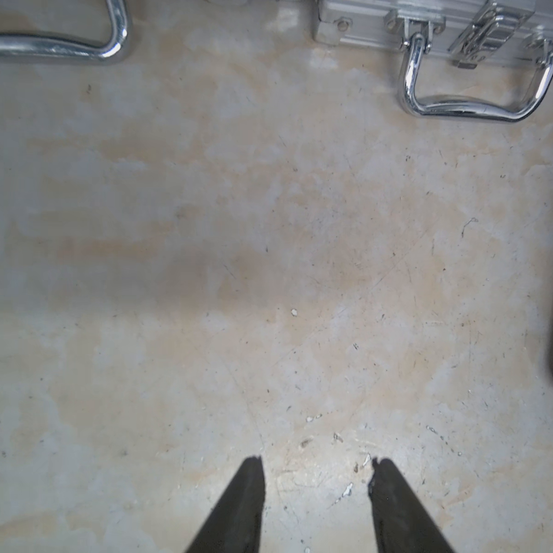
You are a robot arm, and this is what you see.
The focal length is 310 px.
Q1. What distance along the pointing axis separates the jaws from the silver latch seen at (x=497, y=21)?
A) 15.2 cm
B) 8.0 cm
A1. A)

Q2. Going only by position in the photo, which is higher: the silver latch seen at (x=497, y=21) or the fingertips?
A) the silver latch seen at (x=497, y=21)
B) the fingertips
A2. A)

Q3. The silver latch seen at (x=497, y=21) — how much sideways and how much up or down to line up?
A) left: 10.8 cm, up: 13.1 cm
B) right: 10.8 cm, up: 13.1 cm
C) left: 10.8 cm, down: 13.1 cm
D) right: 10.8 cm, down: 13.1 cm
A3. B)

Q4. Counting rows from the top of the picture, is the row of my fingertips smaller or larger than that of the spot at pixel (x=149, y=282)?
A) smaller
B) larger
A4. B)

